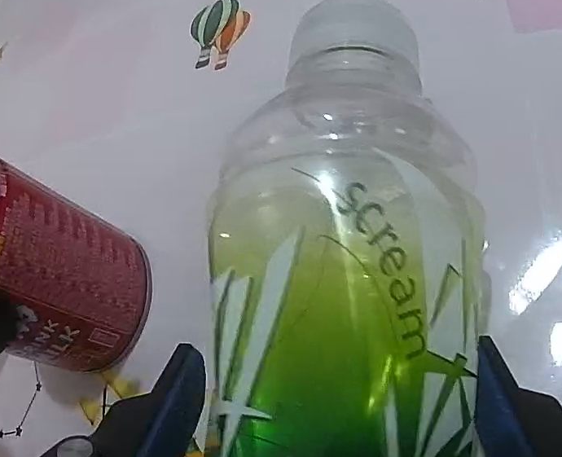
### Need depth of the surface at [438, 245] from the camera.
94 mm.

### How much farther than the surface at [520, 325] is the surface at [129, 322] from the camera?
58 mm.

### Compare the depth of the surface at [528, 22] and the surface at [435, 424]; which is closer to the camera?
The surface at [435, 424].

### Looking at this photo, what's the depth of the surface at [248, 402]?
85 mm.

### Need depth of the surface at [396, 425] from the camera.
81 mm.

